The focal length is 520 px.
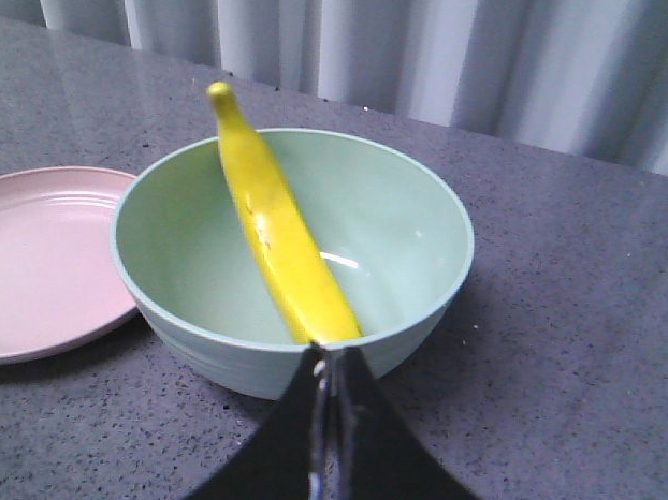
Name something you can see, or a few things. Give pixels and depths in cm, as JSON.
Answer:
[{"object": "banana", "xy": [278, 235], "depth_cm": 32.3}]

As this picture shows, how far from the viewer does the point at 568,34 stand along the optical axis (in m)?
0.523

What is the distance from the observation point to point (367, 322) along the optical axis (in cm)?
34.3

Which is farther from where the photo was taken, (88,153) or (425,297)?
(88,153)

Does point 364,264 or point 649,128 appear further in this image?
point 649,128

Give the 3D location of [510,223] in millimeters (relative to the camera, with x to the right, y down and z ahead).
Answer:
(156, -23, 464)

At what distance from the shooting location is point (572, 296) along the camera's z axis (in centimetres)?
39.6

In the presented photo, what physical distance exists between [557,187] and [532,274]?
145 millimetres

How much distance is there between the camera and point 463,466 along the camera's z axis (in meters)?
0.287

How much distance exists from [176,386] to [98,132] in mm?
335

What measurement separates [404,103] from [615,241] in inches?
11.40

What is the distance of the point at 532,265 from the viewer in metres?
0.421

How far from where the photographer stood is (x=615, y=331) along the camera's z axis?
1.219ft

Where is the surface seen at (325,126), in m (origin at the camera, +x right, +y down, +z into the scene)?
(-0.009, -0.138, 0.582)

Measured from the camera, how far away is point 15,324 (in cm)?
33.4

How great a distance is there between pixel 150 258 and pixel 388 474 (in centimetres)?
25.7

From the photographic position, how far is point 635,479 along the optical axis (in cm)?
28.7

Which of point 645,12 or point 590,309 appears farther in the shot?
point 645,12
